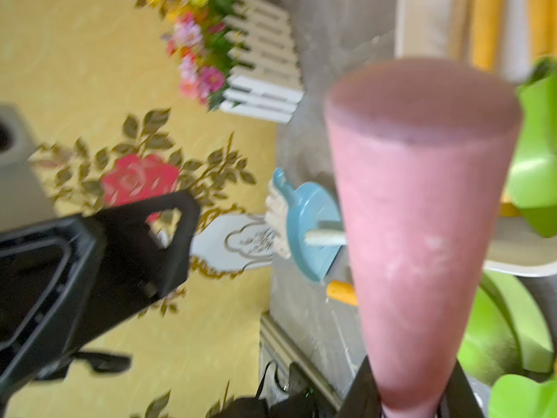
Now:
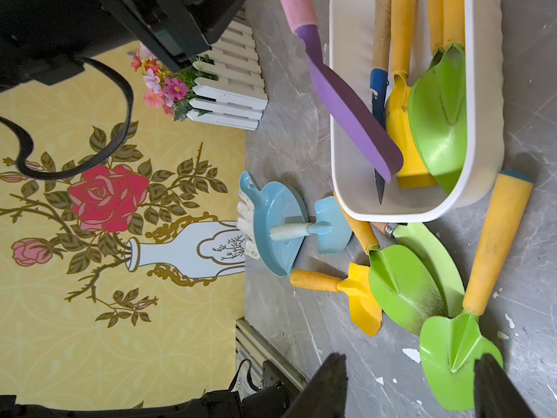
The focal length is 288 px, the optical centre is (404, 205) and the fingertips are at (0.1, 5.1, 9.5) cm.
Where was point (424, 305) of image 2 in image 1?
[494, 352]
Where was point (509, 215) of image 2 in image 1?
out of view
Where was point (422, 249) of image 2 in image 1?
[493, 284]
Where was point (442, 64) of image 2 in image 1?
[550, 79]
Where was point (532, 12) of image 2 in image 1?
out of view
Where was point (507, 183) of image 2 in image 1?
out of view
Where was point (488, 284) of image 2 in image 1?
out of view
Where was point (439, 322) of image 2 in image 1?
[523, 384]
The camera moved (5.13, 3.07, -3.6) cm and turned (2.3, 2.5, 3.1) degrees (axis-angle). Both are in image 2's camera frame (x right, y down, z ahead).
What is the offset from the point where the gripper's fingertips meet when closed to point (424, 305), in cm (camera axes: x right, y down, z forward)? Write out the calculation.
Match in image 1: (494, 352)
Lens distortion: small
Corrected for the turn = (494, 352) rotated by (-2.3, -2.5, -3.1) degrees = (490, 360)
Disparity in x = 490 - 424 = 66 px
Pixels from centre = 490 - 404 = 86 px
Depth = (focal length × move right - pixels from centre × move ahead) / disparity = (288 × 5.13 - 86 × (-3.6)) / 66 = (1477.44 - (-309.6)) / 66 = 1787.04 / 66 = 27.1 cm
Right of the camera ≈ 1.9 cm
Down from the camera ≈ 8.8 cm
From the fingertips = (right, down, depth) - fingertips = (1.9, 8.8, 27.1) - (0.1, 5.1, 9.5) = (1.8, 3.7, 17.6) cm
Between the fingers? no
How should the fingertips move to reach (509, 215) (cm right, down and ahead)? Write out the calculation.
Match in image 1: out of view, so can't triangulate
Estimated depth ≈ 20.4 cm
Right of the camera = (x - centre x) × depth / focal length = (509 - 404) × 20.4 / 288 = 7.4 cm
Down from the camera = (y - centre y) × depth / focal length = (215 - 205) × 20.4 / 288 = 0.7 cm
From the fingertips = (right, down, depth) - fingertips = (7.4, 0.7, 20.4) - (0.1, 5.1, 9.5) = (7.3, -4.4, 10.9) cm
Between the fingers? no
